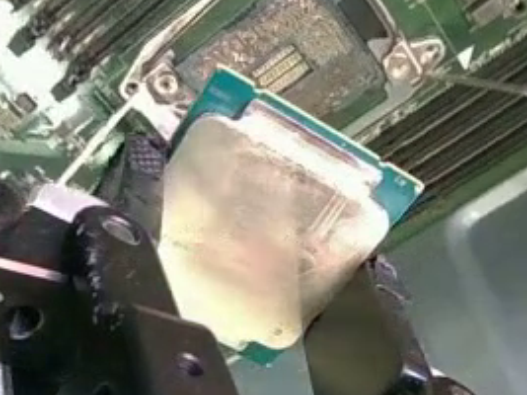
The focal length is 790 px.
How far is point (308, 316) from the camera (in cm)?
15.5
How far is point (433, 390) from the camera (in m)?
0.118
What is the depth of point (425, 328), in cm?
28.3
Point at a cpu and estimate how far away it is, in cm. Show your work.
Location: (277, 218)
Opposite edges: (163, 167), (348, 277)
Apparent size = √((348 − 163)² + (277 − 167)²) = 215 px
Physical size ≈ 4.1 cm
Depth = focal length × physical size / apparent size = 790 × 4.1 / 215 = 15.1 cm
